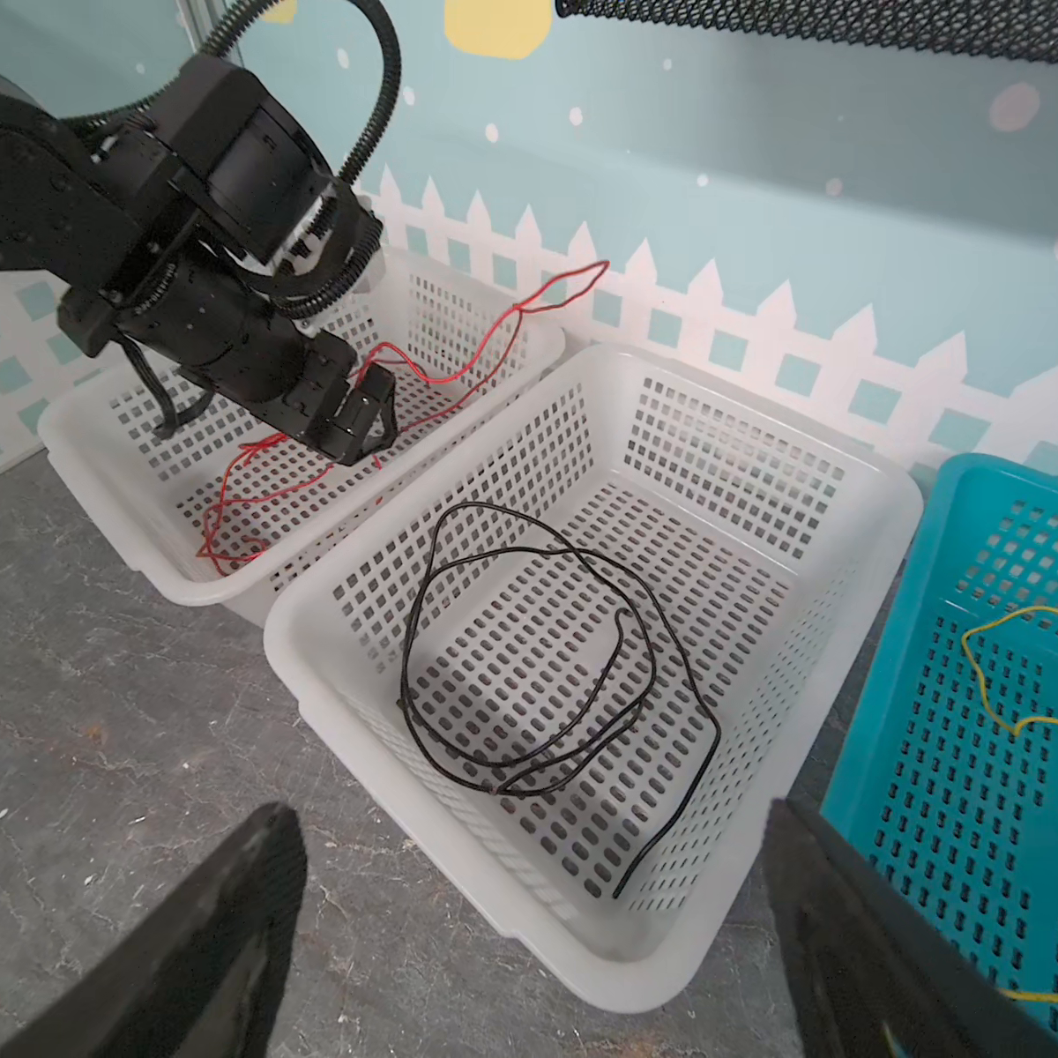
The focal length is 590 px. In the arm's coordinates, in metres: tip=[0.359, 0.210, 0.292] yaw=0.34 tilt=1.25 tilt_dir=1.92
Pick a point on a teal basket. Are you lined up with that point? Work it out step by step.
Teal basket: pixel (1020, 839)
Spot straight below the gripper: (539, 1056)
Error right in the picture ≈ 0.283 m
Error up in the picture ≈ 0.093 m
Picture right, in the arm's axes = (cos(yaw), sin(yaw)) = (cos(0.34), sin(0.34)) = (0.943, 0.333)
Picture up, in the arm's axes = (-sin(yaw), cos(yaw)) = (-0.333, 0.943)
Move = error right · picture right + error up · picture up = 0.283 · (0.943, 0.333) + 0.093 · (-0.333, 0.943) = (0.236, 0.182) m
Goal = tip + move = (0.359, 0.210) + (0.236, 0.182) = (0.595, 0.392) m
Distance to move = √(0.236² + 0.182²) = 0.298 m
Lined up (within 0.02 m)? 0.298 ≥ 0.02, so no
